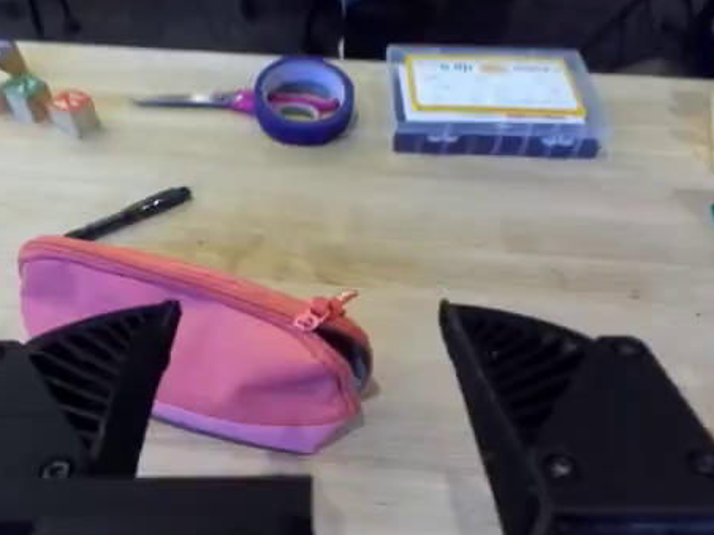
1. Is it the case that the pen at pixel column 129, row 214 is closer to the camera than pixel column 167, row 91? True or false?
True
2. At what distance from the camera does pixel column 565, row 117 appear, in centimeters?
53.6cm
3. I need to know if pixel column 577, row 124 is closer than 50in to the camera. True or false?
True
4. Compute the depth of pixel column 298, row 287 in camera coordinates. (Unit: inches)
17.3in
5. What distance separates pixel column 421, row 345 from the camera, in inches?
16.4in
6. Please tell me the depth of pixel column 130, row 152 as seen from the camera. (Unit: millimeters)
521mm
